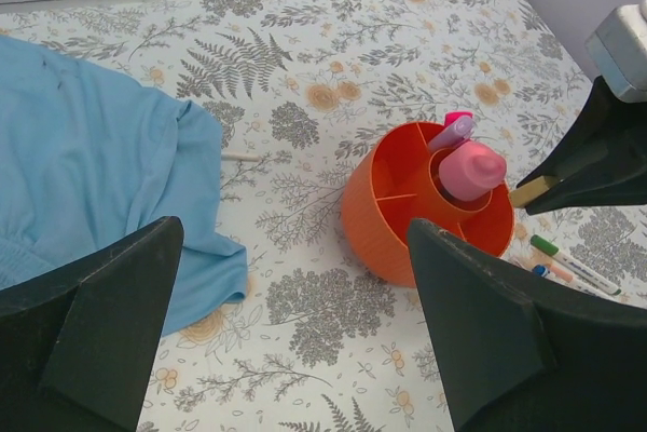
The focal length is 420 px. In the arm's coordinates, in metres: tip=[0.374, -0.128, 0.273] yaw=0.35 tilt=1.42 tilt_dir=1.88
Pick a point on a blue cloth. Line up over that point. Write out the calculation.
Blue cloth: pixel (69, 162)
Going straight down, the gripper lands at: (207, 342)
Gap right in the picture ≈ -0.138 m
Gap up in the picture ≈ 0.132 m
Picture right, in the arm's axes = (cos(yaw), sin(yaw)) = (cos(0.35), sin(0.35)) = (0.939, 0.343)
Picture up, in the arm's axes = (-sin(yaw), cos(yaw)) = (-0.343, 0.939)
Move = gap right * picture right + gap up * picture up = -0.138 * (0.939, 0.343) + 0.132 * (-0.343, 0.939) = (-0.175, 0.077) m
New position = tip + move = (0.374, -0.128) + (-0.175, 0.077) = (0.199, -0.051) m
Distance to move = sqrt((-0.175)^2 + 0.077^2) = 0.191 m
Lined up before the move (within 0.02 m)? 0.191 >= 0.02, so no
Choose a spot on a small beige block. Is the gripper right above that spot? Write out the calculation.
Small beige block: pixel (531, 191)
Going straight down, the gripper lands at: (207, 342)
Gap right in the picture ≈ 0.211 m
Gap up in the picture ≈ 0.093 m
Picture right, in the arm's axes = (cos(yaw), sin(yaw)) = (cos(0.35), sin(0.35)) = (0.939, 0.343)
Picture up, in the arm's axes = (-sin(yaw), cos(yaw)) = (-0.343, 0.939)
Move = gap right * picture right + gap up * picture up = 0.211 * (0.939, 0.343) + 0.093 * (-0.343, 0.939) = (0.166, 0.160) m
New position = tip + move = (0.374, -0.128) + (0.166, 0.160) = (0.540, 0.032) m
Distance to move = sqrt(0.166^2 + 0.160^2) = 0.231 m
Lined up (within 0.02 m)? 0.231 >= 0.02, so no
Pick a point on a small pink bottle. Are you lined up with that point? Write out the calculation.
Small pink bottle: pixel (470, 170)
Going straight down, the gripper lands at: (207, 342)
Gap right in the picture ≈ 0.168 m
Gap up in the picture ≈ 0.110 m
Picture right, in the arm's axes = (cos(yaw), sin(yaw)) = (cos(0.35), sin(0.35)) = (0.939, 0.343)
Picture up, in the arm's axes = (-sin(yaw), cos(yaw)) = (-0.343, 0.939)
Move = gap right * picture right + gap up * picture up = 0.168 * (0.939, 0.343) + 0.110 * (-0.343, 0.939) = (0.120, 0.161) m
New position = tip + move = (0.374, -0.128) + (0.120, 0.161) = (0.494, 0.033) m
Distance to move = sqrt(0.120^2 + 0.161^2) = 0.201 m
Lined up (within 0.02 m)? 0.201 >= 0.02, so no
